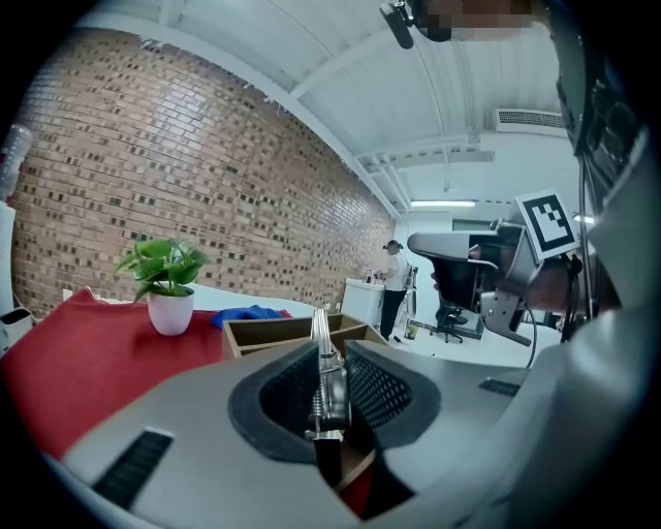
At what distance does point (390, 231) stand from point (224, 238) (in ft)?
12.516

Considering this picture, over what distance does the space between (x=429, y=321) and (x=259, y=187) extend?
4.249m

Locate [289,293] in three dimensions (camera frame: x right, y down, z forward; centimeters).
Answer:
(-46.5, 37.5, 174.7)

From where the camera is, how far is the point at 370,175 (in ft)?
9.128

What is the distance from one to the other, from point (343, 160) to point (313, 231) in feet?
4.205

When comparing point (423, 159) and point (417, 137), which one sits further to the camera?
point (423, 159)

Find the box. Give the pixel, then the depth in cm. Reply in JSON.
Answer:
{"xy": [272, 332], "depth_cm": 18.4}

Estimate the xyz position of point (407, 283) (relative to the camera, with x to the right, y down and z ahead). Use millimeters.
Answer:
(1230, 355, 2335)

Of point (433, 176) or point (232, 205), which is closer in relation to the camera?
point (232, 205)

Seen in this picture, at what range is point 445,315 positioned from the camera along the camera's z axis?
9.236ft

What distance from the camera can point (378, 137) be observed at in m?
2.048

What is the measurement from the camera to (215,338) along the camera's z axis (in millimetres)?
266

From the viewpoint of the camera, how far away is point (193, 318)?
0.299 metres

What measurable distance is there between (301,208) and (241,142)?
0.902 m

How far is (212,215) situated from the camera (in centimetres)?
104.2

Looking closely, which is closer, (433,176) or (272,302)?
(272,302)

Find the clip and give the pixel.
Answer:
(323,363)

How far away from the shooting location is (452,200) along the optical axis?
8.476ft

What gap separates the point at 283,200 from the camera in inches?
59.84
